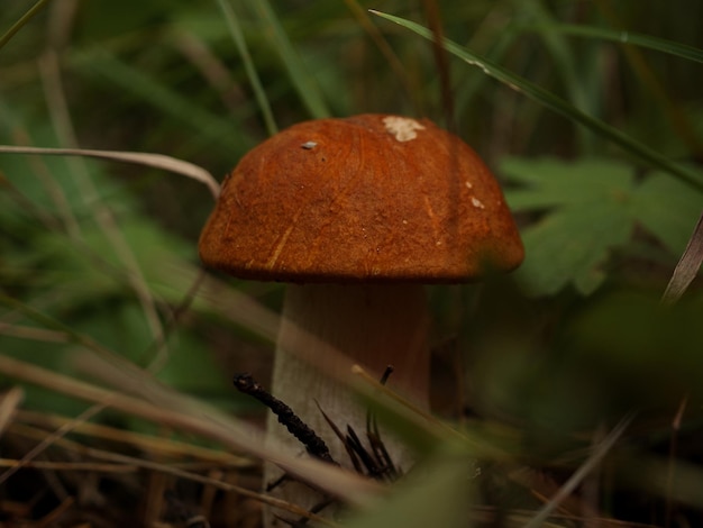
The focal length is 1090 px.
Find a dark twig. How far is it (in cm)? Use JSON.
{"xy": [285, 417], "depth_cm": 25.7}
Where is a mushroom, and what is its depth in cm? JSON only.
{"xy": [358, 253], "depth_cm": 25.9}
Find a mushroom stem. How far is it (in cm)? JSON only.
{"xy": [359, 343], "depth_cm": 29.8}
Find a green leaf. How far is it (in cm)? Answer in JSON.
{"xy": [572, 247], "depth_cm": 31.5}
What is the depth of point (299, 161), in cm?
27.1
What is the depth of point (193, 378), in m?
0.388
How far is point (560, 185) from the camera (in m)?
0.348
